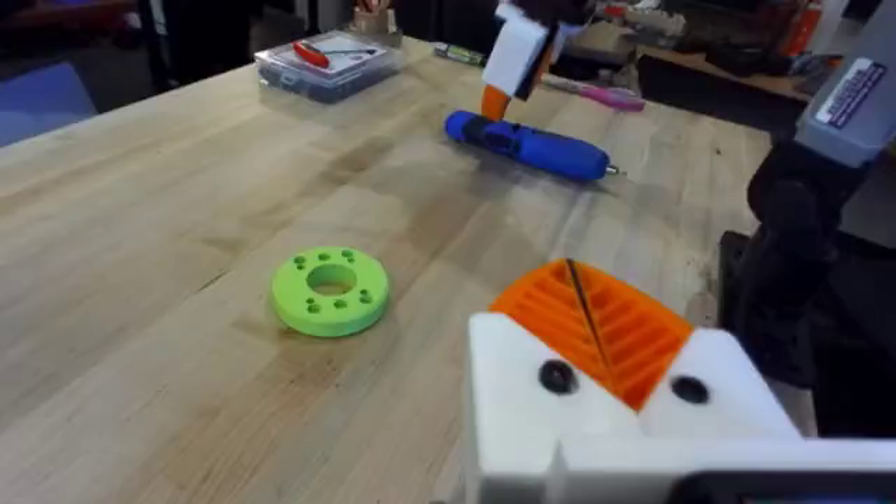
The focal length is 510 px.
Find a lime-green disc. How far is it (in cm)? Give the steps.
Pixel: (331, 282)
Endpoints: (272, 291), (388, 291)
Span in pixels = 388 − 272 = 116 px
Physical span ≈ 8.6 cm
Depth = focal length × physical span / span in pixels = 510 × 8.6 / 116 = 37.8 cm
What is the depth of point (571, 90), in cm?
87.4
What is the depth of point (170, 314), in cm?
37.2
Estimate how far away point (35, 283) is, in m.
0.379
